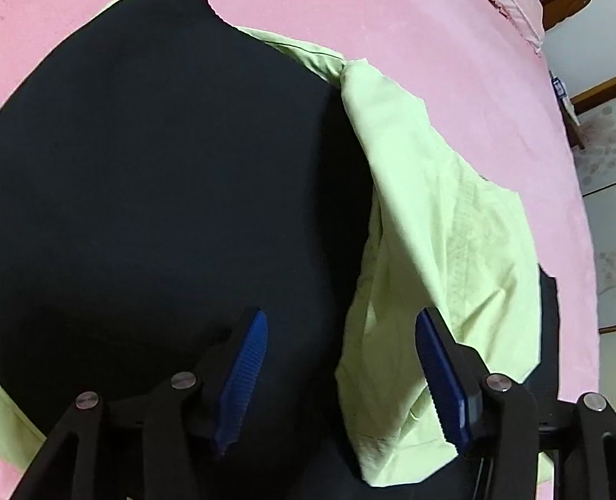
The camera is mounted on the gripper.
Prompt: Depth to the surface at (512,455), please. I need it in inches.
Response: 2.0 inches

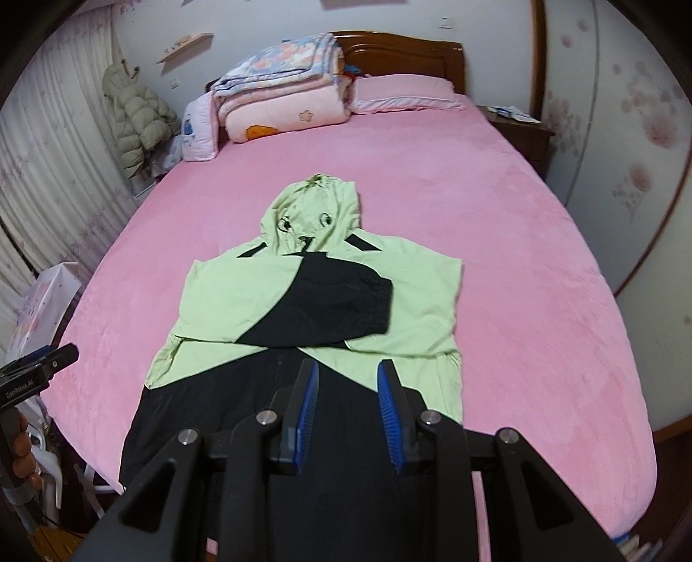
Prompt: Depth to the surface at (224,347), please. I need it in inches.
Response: 16.7 inches

